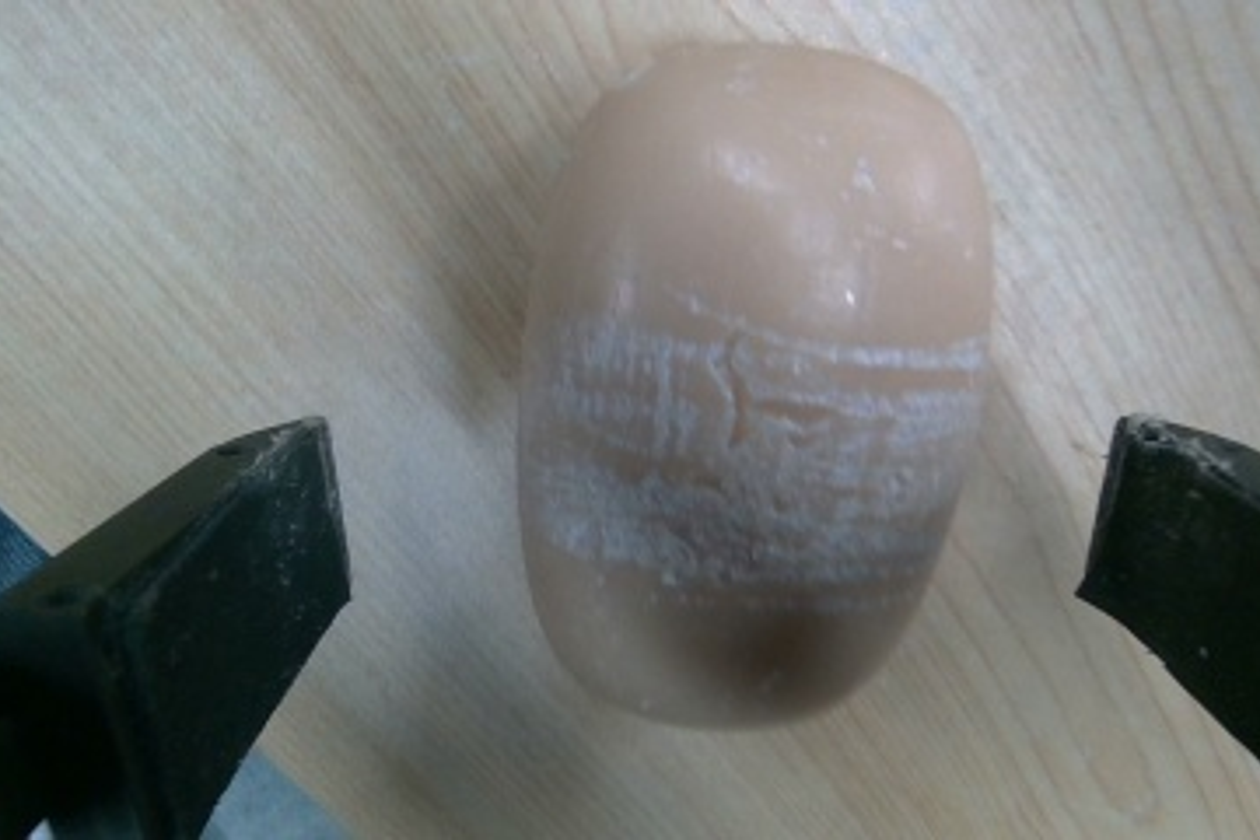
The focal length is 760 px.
What is the longest measurement of the soap at x=754, y=351, in millimeters? Answer in JSON.
Answer: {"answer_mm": 83}
What's the soap at x=754, y=351's width, in millimeters? Answer in JSON.
Answer: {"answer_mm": 51}
